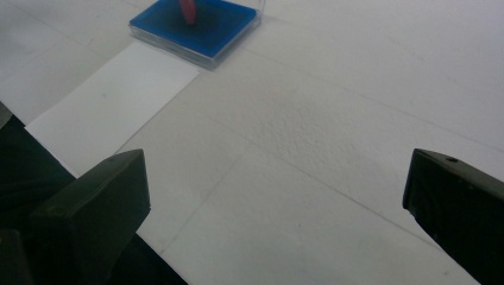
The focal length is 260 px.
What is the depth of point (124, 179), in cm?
7.5
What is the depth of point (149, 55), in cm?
29.4
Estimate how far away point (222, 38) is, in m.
0.271
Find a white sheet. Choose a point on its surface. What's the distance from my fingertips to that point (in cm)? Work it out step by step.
Where the fingertips would meet: at (271, 157), depth ≈ 11.2 cm
White sheet: at (82, 130), depth ≈ 24.6 cm
Ahead = object depth - fingertip depth = 24.6 - 11.2 = 13.4 cm
Right of the fingertips ≈ -17.1 cm
Down from the fingertips ≈ -1.8 cm
Total distance = √(ahead² + right² + down²) = √(13.4² + (-17.1)² + (-1.8)²) = 21.8 cm
